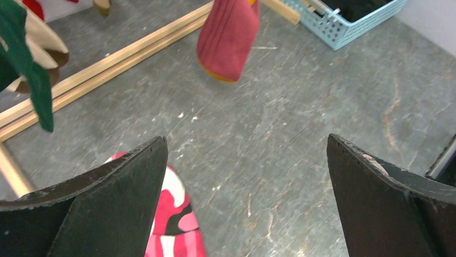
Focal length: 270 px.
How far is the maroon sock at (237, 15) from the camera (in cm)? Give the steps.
True span ≈ 6.2 cm
Opposite edges: (211, 10), (259, 20)
Span in the image = √((259 − 211)² + (20 − 10)²) = 49 px
Distance from the camera = focal length × true span / span in the image = 270 × 6.2 / 49 = 34.2 cm
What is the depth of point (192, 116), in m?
0.480
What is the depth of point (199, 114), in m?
0.484
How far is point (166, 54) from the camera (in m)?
0.549
